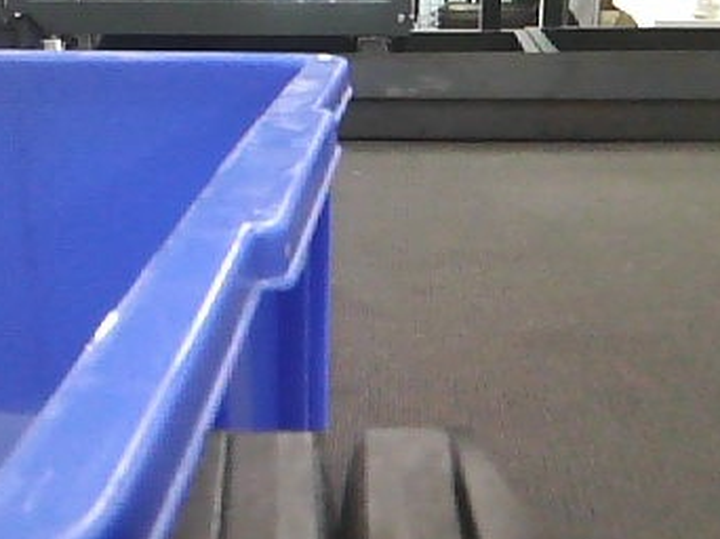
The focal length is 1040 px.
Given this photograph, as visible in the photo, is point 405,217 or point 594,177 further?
point 594,177

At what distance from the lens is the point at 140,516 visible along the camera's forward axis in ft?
0.449

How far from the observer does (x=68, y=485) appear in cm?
13.3

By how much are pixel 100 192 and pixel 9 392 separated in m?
0.110

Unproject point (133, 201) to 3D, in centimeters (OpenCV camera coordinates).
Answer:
(-9.8, -3.0, 44.5)

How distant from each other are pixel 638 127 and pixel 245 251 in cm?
87.0

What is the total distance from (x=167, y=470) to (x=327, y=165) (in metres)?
0.172

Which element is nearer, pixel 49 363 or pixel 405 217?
pixel 49 363

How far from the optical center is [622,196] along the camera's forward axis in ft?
2.771

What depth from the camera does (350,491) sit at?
0.329 feet

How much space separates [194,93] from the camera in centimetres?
42.8

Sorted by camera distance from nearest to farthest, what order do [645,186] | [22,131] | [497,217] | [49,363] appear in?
[22,131]
[49,363]
[497,217]
[645,186]

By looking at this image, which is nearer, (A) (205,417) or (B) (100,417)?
(B) (100,417)

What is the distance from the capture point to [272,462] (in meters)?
0.101

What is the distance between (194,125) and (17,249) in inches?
3.94

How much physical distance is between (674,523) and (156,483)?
32.9 cm

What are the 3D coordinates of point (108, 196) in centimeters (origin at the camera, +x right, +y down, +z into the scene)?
(-10.9, -3.1, 44.5)

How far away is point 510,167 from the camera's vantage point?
93.1 centimetres

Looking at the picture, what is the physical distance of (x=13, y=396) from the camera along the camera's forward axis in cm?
48.2

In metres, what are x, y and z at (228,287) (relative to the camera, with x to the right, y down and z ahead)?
(-0.025, 0.003, 0.196)

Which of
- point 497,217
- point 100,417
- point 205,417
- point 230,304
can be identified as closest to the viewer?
point 100,417

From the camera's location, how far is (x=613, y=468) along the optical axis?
0.464 metres

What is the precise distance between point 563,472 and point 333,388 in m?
0.128
